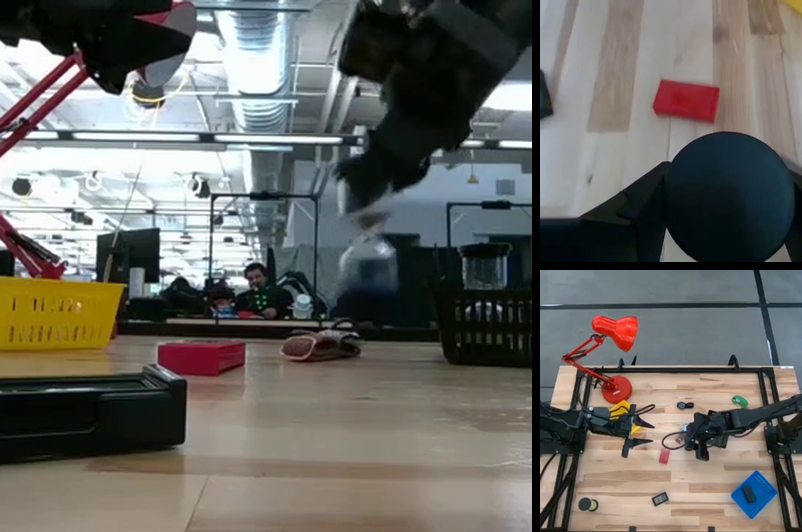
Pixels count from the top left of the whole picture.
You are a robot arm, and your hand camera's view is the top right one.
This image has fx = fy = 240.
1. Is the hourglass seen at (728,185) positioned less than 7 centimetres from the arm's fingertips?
Yes.
